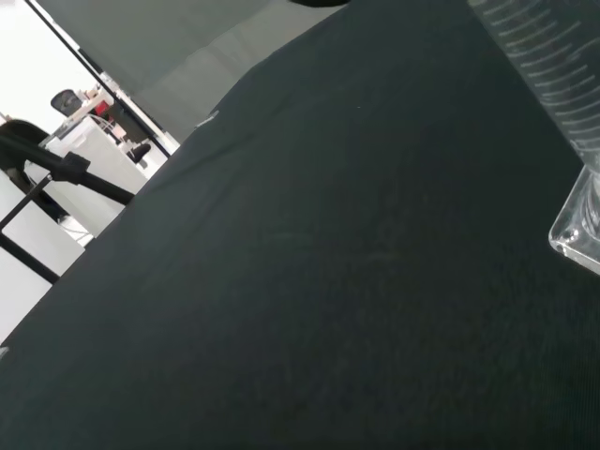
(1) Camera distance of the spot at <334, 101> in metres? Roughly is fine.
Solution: ~0.50 metres
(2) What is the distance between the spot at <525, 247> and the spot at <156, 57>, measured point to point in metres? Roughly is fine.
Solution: ~2.29 metres
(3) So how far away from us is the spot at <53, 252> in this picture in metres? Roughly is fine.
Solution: ~2.27 metres
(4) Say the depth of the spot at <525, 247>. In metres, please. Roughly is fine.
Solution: ~0.21 metres
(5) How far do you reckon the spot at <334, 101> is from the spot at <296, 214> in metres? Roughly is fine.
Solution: ~0.17 metres
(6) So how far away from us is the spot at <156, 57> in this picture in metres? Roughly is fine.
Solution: ~2.29 metres
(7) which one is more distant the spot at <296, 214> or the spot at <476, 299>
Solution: the spot at <296, 214>
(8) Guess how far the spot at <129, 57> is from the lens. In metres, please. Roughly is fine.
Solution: ~2.36 metres
